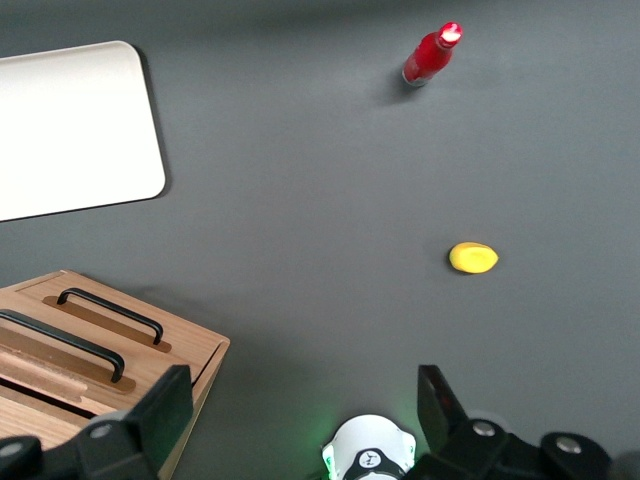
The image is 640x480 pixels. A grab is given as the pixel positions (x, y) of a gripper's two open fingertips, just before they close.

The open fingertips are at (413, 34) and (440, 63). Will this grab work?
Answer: No

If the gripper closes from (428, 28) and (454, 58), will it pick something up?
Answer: Yes

